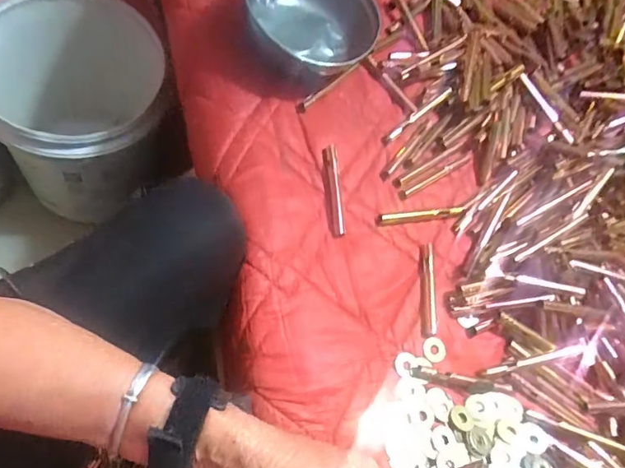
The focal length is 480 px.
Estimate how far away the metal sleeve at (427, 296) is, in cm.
42.8
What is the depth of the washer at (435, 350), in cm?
42.2
